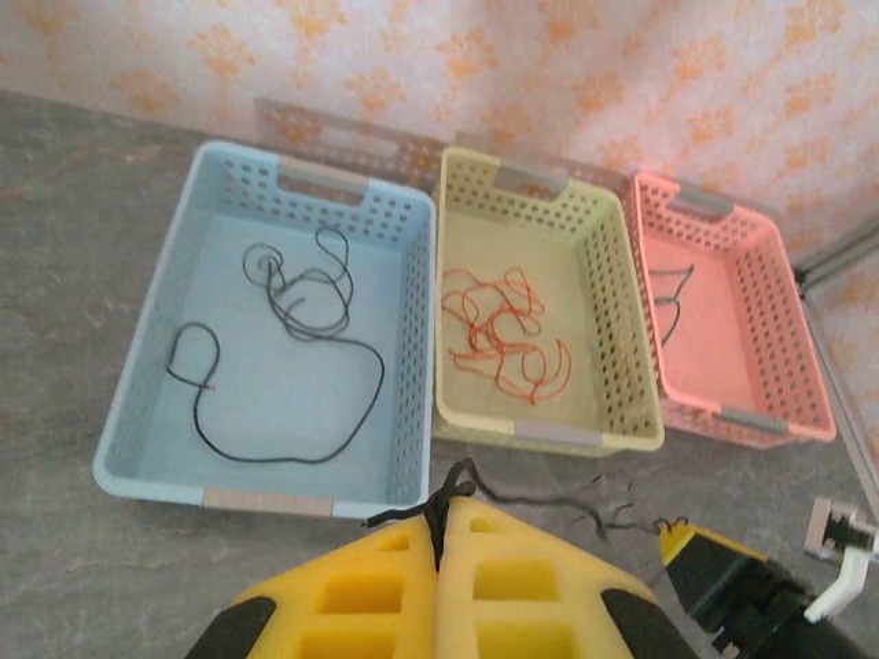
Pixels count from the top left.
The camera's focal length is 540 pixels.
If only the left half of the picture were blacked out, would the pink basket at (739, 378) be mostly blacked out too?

no

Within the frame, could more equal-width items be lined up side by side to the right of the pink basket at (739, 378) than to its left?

no

